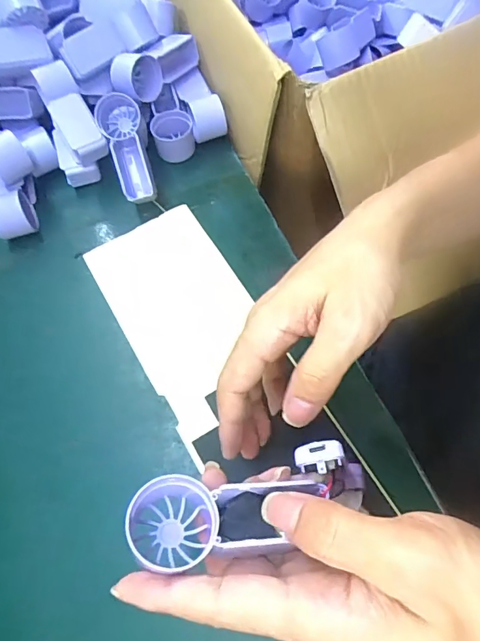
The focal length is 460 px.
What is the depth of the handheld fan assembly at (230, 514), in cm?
21.9
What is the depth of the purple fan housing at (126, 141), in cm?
42.3
